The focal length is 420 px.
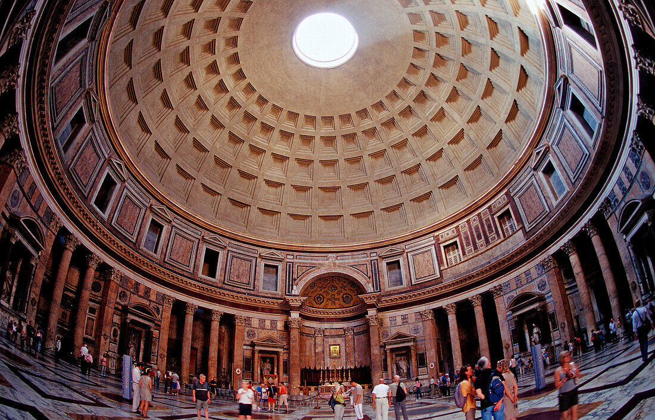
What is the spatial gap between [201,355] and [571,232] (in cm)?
2284

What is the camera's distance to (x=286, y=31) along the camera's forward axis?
28.8 meters

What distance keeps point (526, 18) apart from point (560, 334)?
16.2 metres

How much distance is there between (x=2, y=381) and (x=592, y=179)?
22.6 m

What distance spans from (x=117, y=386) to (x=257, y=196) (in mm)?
18780

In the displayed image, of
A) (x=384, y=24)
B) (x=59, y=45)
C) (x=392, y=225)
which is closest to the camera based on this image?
(x=59, y=45)

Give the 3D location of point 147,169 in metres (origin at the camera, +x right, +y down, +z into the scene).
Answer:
(-11.58, -2.62, 26.83)

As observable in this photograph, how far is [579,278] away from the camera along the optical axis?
20.5m

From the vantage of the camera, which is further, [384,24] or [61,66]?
[384,24]

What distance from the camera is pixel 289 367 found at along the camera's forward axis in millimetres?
28141

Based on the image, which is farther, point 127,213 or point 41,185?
point 127,213

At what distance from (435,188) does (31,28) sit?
1019 inches

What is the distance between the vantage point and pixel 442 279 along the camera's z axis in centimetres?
2919

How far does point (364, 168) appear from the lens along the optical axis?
34.1 metres

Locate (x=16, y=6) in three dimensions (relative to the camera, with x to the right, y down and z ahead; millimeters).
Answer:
(-8546, -5596, 11484)

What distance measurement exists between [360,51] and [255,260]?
56.0 feet

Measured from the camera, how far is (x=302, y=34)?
31141mm

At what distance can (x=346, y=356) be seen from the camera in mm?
30391

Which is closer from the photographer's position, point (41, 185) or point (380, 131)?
point (41, 185)

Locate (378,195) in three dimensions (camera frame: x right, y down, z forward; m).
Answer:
(4.14, -1.19, 33.91)

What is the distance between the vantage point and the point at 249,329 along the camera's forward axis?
28359 mm

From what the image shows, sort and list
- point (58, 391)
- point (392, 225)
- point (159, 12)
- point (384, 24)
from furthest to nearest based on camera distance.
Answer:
point (392, 225), point (384, 24), point (159, 12), point (58, 391)

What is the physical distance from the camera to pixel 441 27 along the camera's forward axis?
88.2 ft
